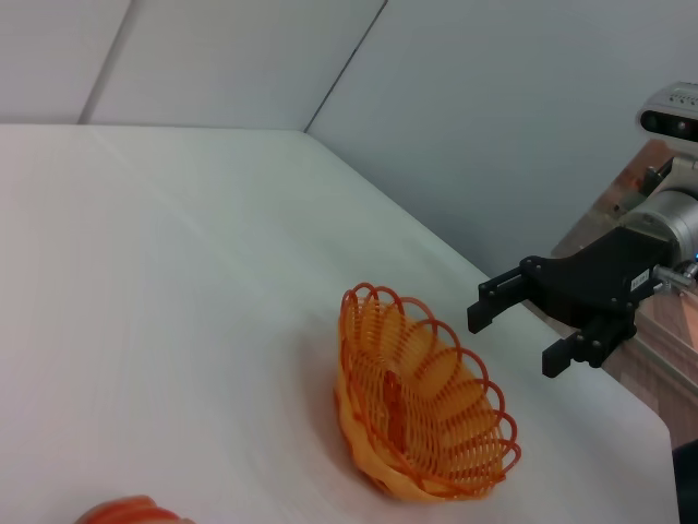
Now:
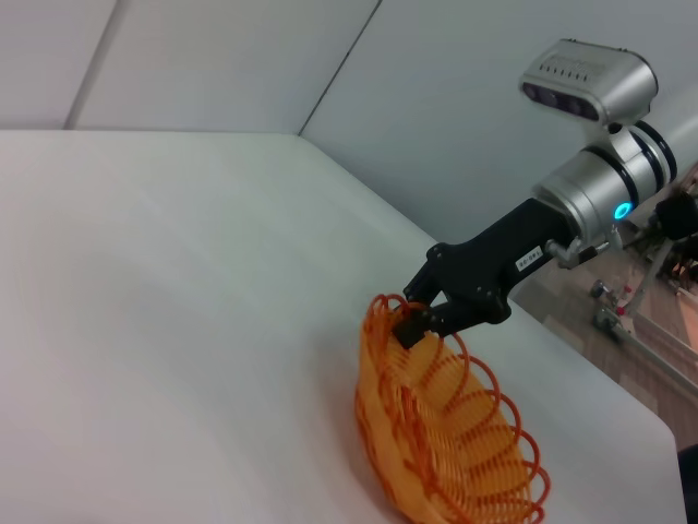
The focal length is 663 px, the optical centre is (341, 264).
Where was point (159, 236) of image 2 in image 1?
[169, 229]
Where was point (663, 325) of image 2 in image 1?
[665, 326]
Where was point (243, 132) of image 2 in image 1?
[250, 129]
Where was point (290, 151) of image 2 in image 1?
[296, 147]
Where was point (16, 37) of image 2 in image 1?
[33, 35]
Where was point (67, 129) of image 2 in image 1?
[80, 123]
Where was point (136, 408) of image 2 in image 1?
[147, 393]
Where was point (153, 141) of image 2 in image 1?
[162, 136]
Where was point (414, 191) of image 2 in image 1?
[418, 189]
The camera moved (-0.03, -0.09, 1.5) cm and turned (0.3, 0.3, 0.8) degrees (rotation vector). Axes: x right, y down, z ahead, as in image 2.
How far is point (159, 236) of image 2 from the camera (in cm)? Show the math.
Match in image 1: (169, 229)
Lens distortion: small
Corrected for the turn = (169, 229) rotated by (-0.3, -0.3, -0.8) degrees = (165, 235)
Disparity in x = 165 - 159 = 6 px, too small to triangulate
Depth ~ 48.5 cm
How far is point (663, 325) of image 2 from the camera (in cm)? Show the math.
Match in image 1: (665, 326)
Lens distortion: small
Corrected for the turn = (665, 326) rotated by (-0.3, -0.3, -0.8) degrees = (662, 325)
Disparity in x = 662 - 663 = -1 px, too small to triangulate
Depth ~ 413.4 cm
